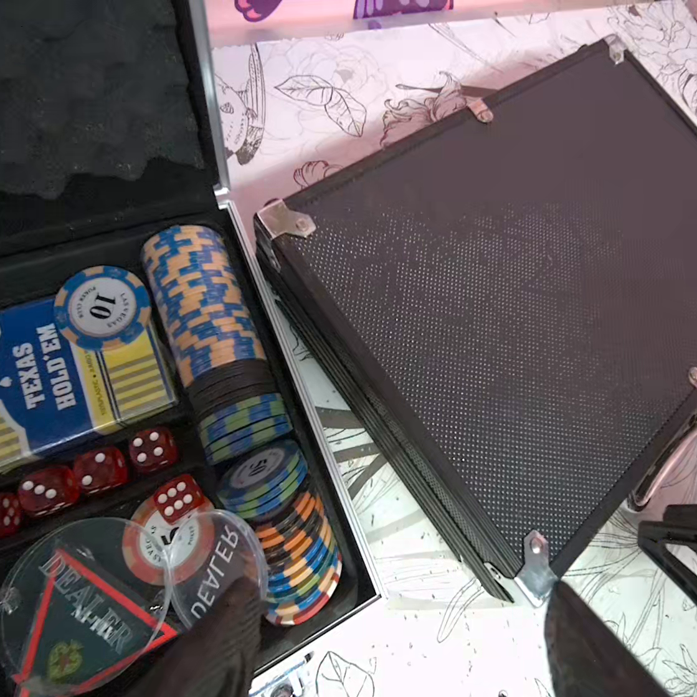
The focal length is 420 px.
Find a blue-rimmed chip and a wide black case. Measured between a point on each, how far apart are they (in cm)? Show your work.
Blue-rimmed chip: at (101, 302), depth ≈ 19.4 cm
Wide black case: at (542, 258), depth ≈ 22.4 cm
Gap in the image plane ≈ 21.5 cm
Depth gap = 22.4 − 19.4 = 3.0 cm
Total distance = √(gap in the image plane² + depth gap²) = √(21.5² + 3.0²) = 21.7 cm
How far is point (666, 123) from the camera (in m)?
0.285
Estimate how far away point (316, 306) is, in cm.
18.6
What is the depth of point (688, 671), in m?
0.243
